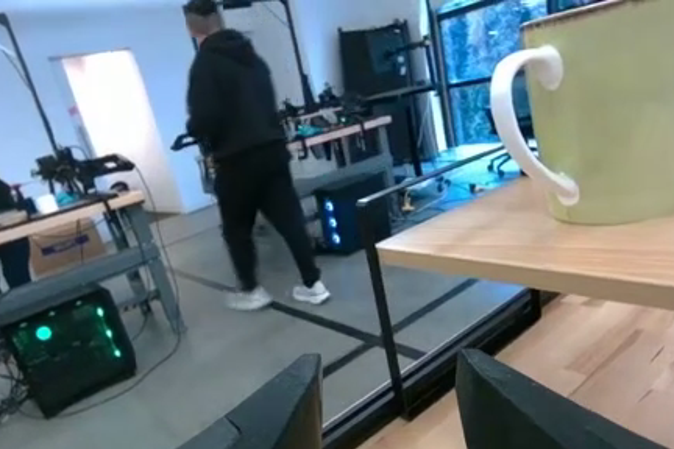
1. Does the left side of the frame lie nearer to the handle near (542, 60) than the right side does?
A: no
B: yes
A
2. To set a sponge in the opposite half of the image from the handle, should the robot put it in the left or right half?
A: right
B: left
B
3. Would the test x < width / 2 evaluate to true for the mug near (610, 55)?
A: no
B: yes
A
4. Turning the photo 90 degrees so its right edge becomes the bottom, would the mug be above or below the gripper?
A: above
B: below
B
